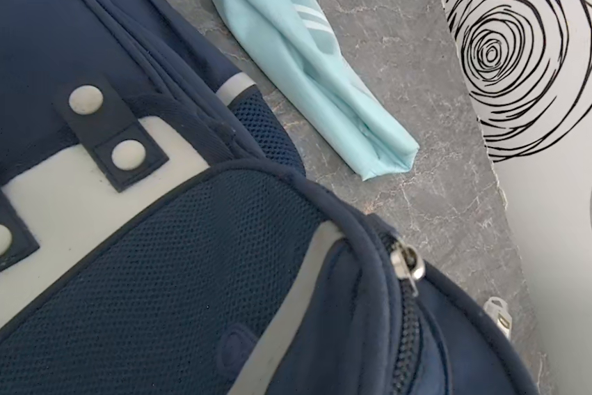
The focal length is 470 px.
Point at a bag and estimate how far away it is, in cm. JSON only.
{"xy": [270, 10], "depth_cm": 35.4}
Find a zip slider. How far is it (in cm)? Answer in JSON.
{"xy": [409, 259], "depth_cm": 13.9}
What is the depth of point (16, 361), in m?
0.149
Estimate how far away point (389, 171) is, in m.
0.453
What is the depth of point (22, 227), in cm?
17.4
